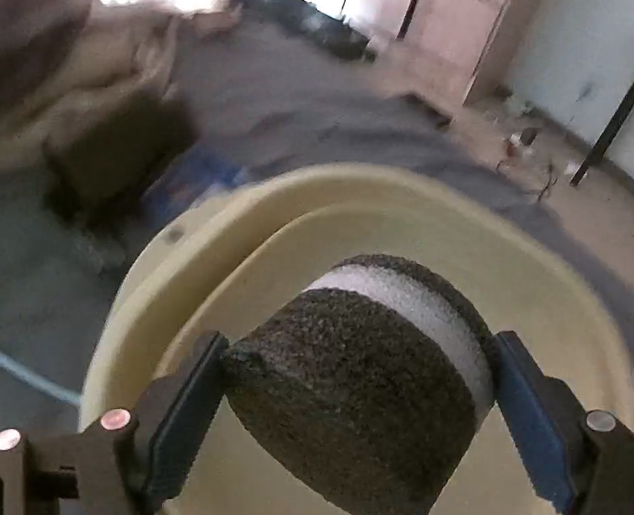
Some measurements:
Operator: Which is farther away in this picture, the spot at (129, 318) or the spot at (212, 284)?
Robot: The spot at (212, 284).
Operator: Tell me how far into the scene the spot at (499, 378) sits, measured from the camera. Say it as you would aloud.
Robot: Four inches.
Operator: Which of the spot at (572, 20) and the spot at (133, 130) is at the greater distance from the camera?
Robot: The spot at (572, 20).
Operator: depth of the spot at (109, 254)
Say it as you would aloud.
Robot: Eight inches.
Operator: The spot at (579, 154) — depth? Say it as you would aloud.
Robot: Sixty-three inches.
